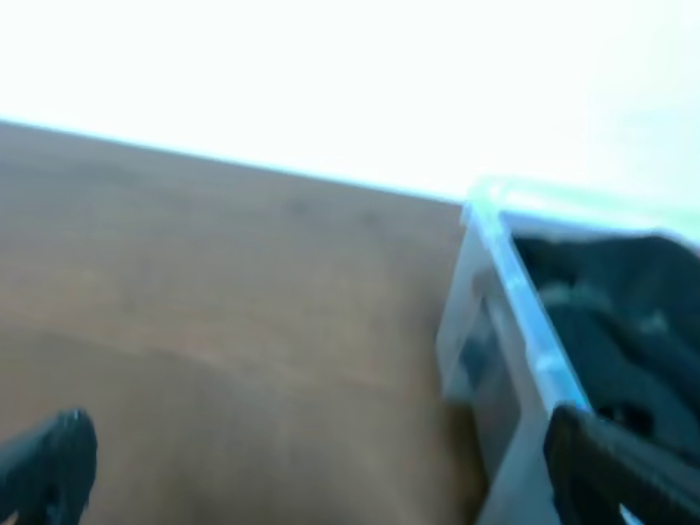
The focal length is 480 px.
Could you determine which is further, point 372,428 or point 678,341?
point 372,428

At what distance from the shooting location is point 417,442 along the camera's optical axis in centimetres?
30.3

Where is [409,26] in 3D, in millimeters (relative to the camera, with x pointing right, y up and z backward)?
(62, 252, -512)

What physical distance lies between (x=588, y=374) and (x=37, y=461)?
175mm

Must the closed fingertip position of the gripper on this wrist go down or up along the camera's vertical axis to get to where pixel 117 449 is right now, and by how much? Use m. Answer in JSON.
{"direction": "down", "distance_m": 0.069}

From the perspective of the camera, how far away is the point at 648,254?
27.5 centimetres

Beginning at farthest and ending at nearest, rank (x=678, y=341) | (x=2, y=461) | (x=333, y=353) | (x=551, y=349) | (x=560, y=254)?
1. (x=333, y=353)
2. (x=560, y=254)
3. (x=678, y=341)
4. (x=551, y=349)
5. (x=2, y=461)

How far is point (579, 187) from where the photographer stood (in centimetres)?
61.6

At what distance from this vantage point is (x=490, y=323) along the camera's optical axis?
11.12 inches

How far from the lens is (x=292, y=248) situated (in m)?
0.46

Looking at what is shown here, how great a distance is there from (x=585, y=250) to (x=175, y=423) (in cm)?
25.3

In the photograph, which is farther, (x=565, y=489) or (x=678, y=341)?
(x=678, y=341)

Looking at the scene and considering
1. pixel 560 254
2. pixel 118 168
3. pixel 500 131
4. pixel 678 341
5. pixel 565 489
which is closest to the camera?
pixel 565 489

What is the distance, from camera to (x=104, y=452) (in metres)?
0.25

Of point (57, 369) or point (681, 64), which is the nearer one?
point (57, 369)

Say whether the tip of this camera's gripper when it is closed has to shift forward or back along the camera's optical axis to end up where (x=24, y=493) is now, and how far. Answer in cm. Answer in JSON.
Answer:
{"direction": "back", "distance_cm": 2.4}

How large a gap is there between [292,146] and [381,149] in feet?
0.36

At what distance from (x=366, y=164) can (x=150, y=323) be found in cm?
35.3

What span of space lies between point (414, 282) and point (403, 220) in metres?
0.12

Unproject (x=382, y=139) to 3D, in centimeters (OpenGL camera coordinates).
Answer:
(3.9, 14.9, -58.0)

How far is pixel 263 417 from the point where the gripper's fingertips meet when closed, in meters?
0.21

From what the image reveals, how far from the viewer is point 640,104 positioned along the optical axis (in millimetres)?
562

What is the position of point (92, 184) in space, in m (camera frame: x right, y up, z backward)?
(-0.271, 0.082, -0.476)

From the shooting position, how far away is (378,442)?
0.30 m

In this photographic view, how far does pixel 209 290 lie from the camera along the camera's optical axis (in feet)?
1.24

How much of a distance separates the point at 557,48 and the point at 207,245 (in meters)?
0.43

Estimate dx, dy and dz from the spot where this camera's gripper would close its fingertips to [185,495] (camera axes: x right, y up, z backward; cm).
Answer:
(-7.7, -8.7, -14.5)
